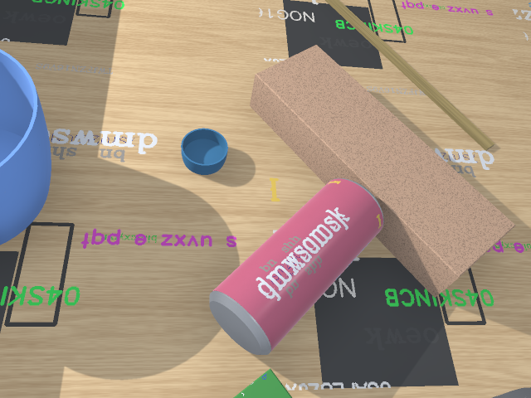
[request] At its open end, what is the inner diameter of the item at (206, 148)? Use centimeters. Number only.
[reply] 3.5
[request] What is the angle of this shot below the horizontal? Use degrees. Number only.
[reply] 57
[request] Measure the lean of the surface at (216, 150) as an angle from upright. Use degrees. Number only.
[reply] 89
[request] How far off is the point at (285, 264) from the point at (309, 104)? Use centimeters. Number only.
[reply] 15.1
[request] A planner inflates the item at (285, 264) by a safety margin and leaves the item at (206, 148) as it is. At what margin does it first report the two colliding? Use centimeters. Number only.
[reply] 7.7
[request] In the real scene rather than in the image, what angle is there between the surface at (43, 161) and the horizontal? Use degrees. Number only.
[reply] 85
